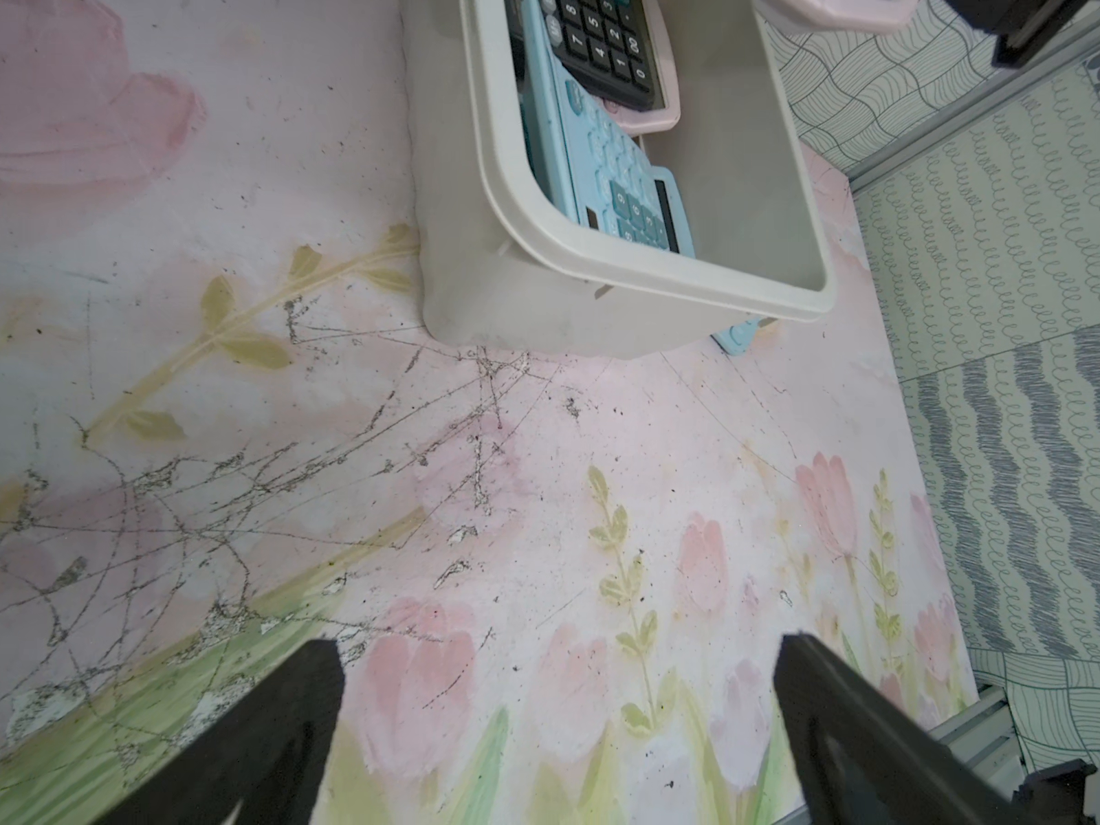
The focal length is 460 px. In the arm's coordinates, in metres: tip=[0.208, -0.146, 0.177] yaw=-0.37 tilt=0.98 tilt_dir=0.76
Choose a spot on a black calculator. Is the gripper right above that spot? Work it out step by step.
Black calculator: pixel (597, 29)
Spot straight below the gripper: (376, 628)
Error right in the picture ~ 0.061 m
Error up in the picture ~ 0.313 m
Picture right, in the arm's axes = (cos(yaw), sin(yaw)) = (cos(-0.37), sin(-0.37)) = (0.932, -0.362)
Picture up, in the arm's axes = (-sin(yaw), cos(yaw)) = (0.362, 0.932)
Move = error right * picture right + error up * picture up = 0.061 * (0.932, -0.362) + 0.313 * (0.362, 0.932) = (0.170, 0.270) m
Goal = tip + move = (0.208, -0.146) + (0.170, 0.270) = (0.378, 0.124) m
Length of the move = sqrt(0.170**2 + 0.270**2) = 0.319 m
Lined up (within 0.02 m)? 0.319 >= 0.02, so no
